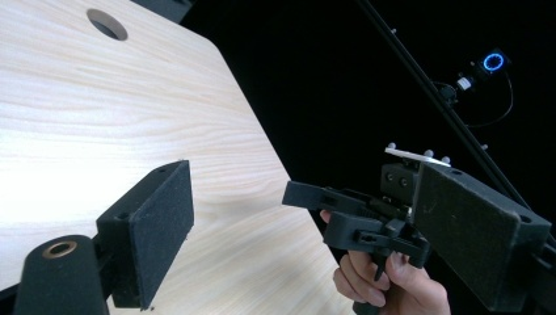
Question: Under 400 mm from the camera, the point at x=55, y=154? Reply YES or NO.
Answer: YES.

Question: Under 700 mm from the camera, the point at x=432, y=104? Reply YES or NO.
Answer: NO.

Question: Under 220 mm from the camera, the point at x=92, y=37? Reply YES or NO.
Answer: NO.

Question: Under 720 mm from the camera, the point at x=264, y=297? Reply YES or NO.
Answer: YES.

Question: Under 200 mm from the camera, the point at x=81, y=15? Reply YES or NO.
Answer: NO.

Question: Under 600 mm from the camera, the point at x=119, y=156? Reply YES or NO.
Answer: YES.

